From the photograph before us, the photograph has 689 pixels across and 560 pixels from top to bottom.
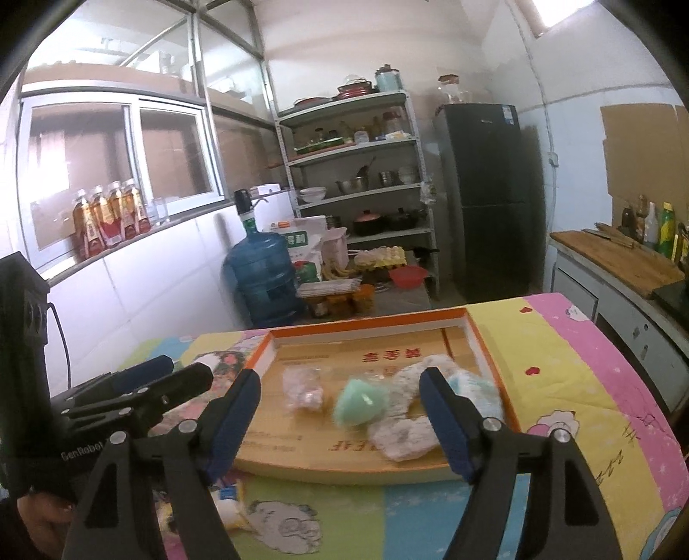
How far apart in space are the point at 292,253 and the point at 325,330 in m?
1.049

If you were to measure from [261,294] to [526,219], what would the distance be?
1.820 m

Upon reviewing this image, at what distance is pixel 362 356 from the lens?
13.71 inches

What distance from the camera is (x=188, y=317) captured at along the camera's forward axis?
31.16 inches

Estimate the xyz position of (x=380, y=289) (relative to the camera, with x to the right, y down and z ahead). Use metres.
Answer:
(0.178, -0.057, 1.218)

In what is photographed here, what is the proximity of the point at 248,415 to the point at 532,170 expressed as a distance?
2.202m

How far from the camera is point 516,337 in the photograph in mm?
299

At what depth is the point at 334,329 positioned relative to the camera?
1.264 ft

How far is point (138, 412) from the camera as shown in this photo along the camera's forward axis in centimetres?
9.0

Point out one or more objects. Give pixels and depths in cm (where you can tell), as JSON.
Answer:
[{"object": "mint-green sponge", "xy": [361, 399], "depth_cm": 22.5}, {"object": "counter", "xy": [620, 259]}, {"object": "white floral scrunchie", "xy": [409, 427], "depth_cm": 20.8}, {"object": "clear plastic packet", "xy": [303, 388]}, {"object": "water jug", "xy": [262, 280]}, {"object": "orange-rimmed cardboard tray", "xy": [366, 325], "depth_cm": 37.5}]

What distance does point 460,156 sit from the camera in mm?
1404

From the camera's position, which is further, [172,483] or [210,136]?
[210,136]

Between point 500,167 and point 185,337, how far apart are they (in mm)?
1926

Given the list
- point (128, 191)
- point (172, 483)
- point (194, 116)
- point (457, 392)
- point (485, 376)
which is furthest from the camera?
point (194, 116)

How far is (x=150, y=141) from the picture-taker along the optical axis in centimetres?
70.9

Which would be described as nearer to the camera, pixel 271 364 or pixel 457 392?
pixel 457 392

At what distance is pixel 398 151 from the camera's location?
188.1 centimetres

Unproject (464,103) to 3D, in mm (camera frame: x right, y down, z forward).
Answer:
(788, -1266, 1199)
